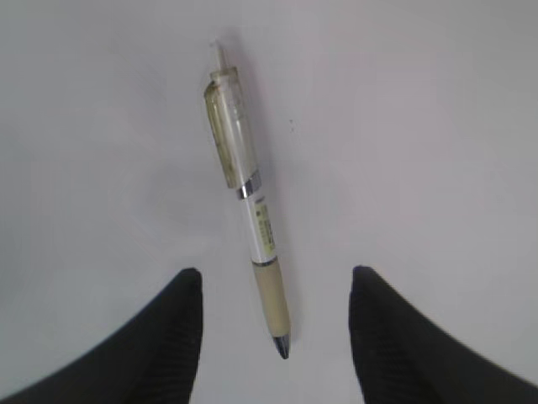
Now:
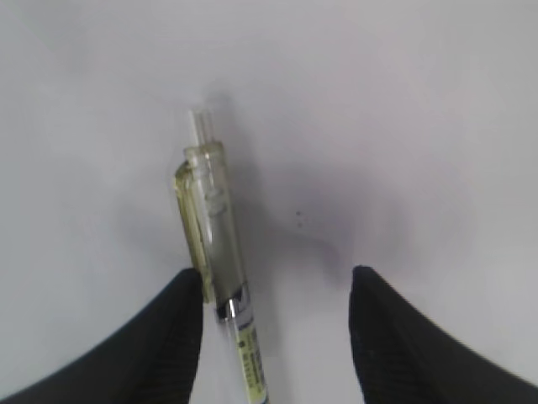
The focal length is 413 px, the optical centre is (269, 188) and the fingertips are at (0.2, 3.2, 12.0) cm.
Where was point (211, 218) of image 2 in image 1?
[232, 122]
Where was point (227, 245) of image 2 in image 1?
[244, 142]
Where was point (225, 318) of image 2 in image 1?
[245, 197]
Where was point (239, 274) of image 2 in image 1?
[253, 164]
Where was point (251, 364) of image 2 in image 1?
[265, 229]
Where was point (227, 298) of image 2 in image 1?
[245, 180]
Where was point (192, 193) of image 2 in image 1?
[218, 104]
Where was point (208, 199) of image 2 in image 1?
[230, 107]
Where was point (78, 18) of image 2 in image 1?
out of view
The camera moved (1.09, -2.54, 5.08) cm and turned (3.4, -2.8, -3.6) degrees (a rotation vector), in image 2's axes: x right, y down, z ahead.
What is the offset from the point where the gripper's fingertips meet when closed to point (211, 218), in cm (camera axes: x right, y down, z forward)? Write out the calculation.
Match in image 1: (232, 122)
Lens distortion: small
Corrected for the turn = (232, 122) rotated by (-3.4, 2.8, 3.6) degrees = (256, 146)
Parallax in y = 146 − 218 = -72 px
Pixels from centre = 146 − 188 = -42 px
Depth = (focal length × move down − pixels from centre × move ahead) / parallax = (413 × (-2.54) − (-42) × 5.08) / (-72) = (-1049.02 − (-213.36)) / (-72) = -835.66 / (-72) = 11.6 cm
Right of the camera = (x − centre x) × depth / focal length = (211 − 269) × 11.6 / 413 = -1.6 cm
Down from the camera = (y − centre y) × depth / focal length = (218 − 188) × 11.6 / 413 = 0.8 cm
Offset = (right, down, depth) − fingertips = (-1.6, 0.8, 11.6) − (0.2, 3.2, 12.0) = (-1.8, -2.4, -0.4) cm
Between the fingers? no
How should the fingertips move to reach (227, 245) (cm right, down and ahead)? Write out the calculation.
Match in image 1: (244, 142)
Lens distortion: small
Corrected for the turn = (244, 142) rotated by (-3.4, 2.8, 3.6) degrees = (266, 166)
Parallax in y = 166 − 245 = -79 px
Pixels from centre = 166 − 188 = -22 px
Depth = (focal length × move down − pixels from centre × move ahead) / parallax = (413 × (-2.54) − (-22) × 5.08) / (-79) = (-1049.02 − (-111.76)) / (-79) = -937.26 / (-79) = 11.9 cm
Right of the camera = (x − centre x) × depth / focal length = (227 − 269) × 11.9 / 413 = -1.2 cm
Down from the camera = (y − centre y) × depth / focal length = (245 − 188) × 11.9 / 413 = 1.6 cm
Offset = (right, down, depth) − fingertips = (-1.2, 1.6, 11.9) − (0.2, 3.2, 12.0) = (-1.4, -1.6, -0.1) cm
Between the fingers? maybe
